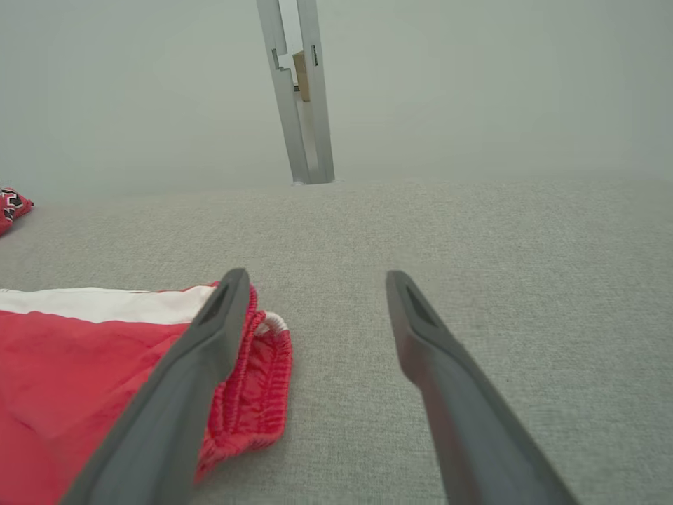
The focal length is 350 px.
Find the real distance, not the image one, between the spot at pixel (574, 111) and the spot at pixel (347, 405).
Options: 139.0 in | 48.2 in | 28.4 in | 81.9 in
28.4 in
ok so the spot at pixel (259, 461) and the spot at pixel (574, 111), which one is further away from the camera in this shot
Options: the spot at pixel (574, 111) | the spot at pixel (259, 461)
the spot at pixel (574, 111)
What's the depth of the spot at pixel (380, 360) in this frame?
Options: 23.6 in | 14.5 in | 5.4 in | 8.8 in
8.8 in
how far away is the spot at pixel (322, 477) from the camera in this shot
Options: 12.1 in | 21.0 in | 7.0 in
7.0 in
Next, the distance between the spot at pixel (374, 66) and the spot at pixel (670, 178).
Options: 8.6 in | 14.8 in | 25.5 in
25.5 in
